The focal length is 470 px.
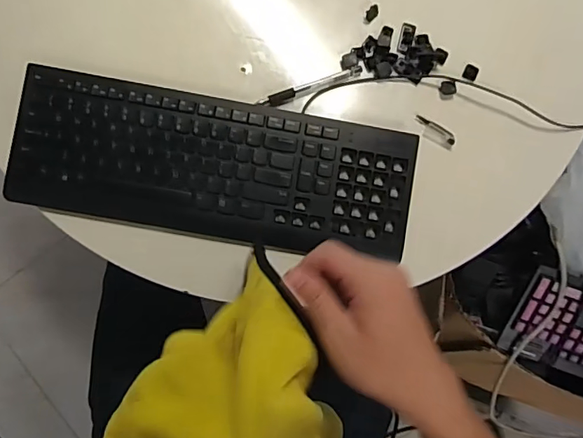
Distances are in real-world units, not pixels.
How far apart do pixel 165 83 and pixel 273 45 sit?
5.17 inches

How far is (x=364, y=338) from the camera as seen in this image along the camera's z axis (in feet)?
1.106

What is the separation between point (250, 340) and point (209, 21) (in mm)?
359

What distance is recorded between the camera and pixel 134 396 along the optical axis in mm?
388

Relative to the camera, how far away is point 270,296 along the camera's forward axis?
1.192 feet

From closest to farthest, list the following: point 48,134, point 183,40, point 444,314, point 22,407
1. point 48,134
2. point 183,40
3. point 444,314
4. point 22,407

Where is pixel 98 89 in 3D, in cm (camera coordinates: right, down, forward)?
(-20.2, -13.5, 48.2)

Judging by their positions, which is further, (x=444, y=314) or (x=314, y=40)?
(x=444, y=314)

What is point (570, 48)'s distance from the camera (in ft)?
1.964

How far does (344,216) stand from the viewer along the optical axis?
51.5 centimetres

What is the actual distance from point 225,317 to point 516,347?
55.5 centimetres

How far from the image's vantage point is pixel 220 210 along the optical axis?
1.591 ft

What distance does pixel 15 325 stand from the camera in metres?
1.068

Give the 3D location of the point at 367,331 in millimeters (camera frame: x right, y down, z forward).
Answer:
(54, 81, 339)

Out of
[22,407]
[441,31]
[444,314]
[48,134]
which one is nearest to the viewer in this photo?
[48,134]

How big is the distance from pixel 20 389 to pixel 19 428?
0.089m

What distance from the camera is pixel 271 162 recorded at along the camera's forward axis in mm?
500

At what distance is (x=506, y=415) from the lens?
113.5 centimetres

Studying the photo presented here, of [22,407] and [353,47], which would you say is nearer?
[353,47]

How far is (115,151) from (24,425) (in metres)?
0.901

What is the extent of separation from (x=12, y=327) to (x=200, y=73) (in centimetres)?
90.5

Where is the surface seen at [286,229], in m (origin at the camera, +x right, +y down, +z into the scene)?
(-0.007, 0.012, 0.504)
